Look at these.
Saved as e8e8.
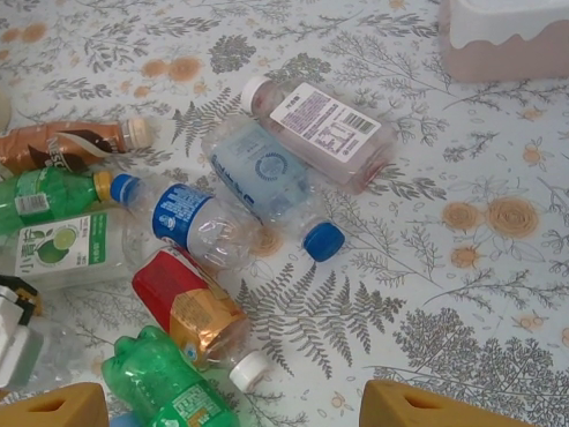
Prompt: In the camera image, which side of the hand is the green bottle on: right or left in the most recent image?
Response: Left.

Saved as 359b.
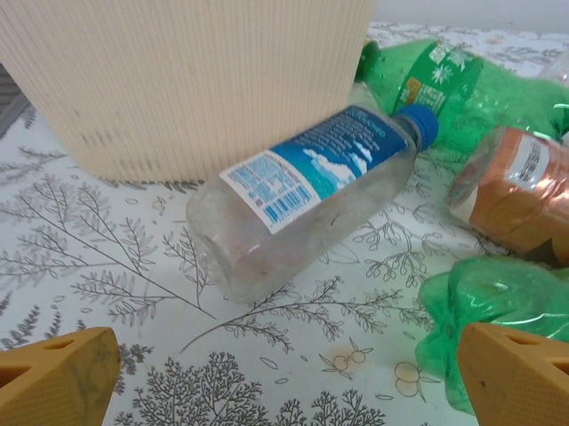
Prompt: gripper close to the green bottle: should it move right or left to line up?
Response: Right.

